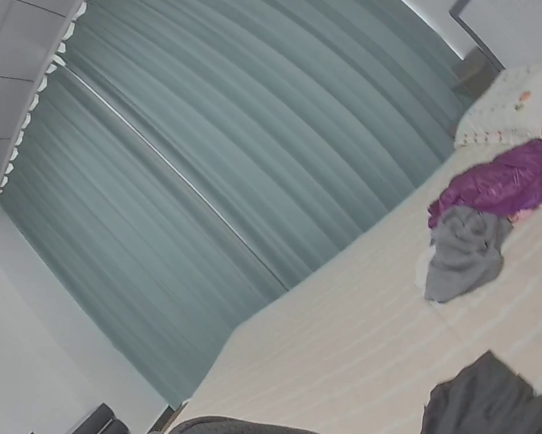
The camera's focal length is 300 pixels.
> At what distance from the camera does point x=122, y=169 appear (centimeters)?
206.0
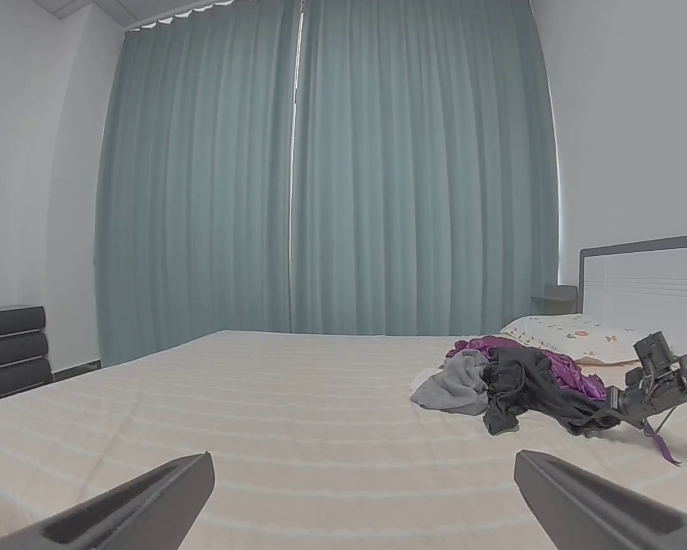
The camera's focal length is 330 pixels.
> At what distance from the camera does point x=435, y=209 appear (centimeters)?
192.0
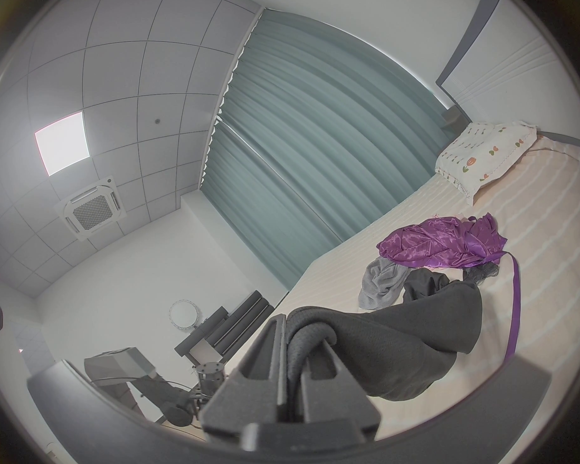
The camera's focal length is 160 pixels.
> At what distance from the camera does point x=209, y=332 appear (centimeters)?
206.1
